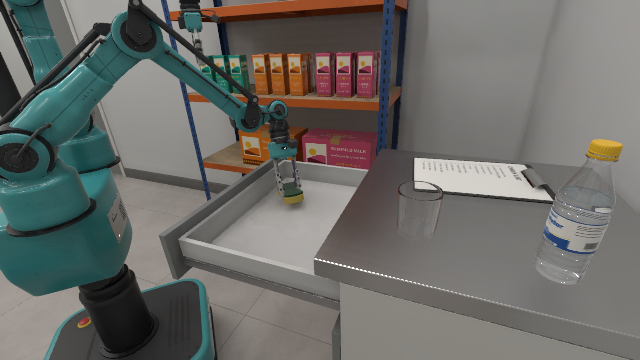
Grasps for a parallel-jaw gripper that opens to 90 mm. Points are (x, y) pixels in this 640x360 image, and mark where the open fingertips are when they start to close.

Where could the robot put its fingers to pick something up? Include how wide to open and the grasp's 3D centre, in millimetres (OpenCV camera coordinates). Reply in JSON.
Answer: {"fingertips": [[394, 201], [444, 208]], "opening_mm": 90, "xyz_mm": [186, 46, 560]}

